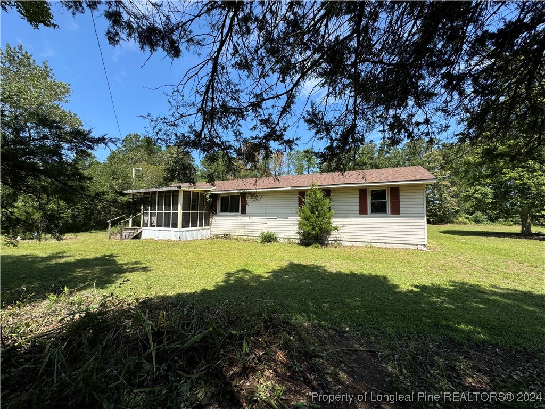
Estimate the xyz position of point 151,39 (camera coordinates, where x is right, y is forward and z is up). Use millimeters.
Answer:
(-1559, 2865, 2131)

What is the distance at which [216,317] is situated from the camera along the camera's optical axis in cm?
258

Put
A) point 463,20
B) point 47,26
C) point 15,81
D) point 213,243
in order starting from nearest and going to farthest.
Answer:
point 463,20 → point 47,26 → point 213,243 → point 15,81

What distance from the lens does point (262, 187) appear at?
1264 cm

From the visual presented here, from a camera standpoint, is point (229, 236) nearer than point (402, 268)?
No

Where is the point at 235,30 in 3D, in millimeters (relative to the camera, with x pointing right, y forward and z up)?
(-500, 2992, 2355)

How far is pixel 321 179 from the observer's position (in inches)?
462

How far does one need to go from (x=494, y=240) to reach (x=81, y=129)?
1649cm

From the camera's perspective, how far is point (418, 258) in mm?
7754

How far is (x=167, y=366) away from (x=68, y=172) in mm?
3435

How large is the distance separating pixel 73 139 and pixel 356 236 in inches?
408

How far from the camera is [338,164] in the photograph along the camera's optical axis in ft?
12.1

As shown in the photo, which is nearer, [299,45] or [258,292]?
[299,45]

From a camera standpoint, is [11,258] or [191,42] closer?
[191,42]

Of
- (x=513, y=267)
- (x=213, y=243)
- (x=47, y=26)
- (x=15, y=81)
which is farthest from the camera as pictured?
(x=15, y=81)

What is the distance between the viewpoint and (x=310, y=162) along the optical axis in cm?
398

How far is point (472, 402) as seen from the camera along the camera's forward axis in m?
1.83

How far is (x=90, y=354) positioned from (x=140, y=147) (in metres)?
2.71

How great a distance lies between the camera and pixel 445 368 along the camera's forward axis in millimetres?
2238

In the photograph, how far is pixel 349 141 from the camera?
3451 millimetres

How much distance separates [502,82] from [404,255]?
22.0 ft

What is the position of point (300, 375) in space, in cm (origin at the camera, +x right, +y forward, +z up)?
(26, 205, -158)

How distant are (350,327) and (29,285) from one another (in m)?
6.45
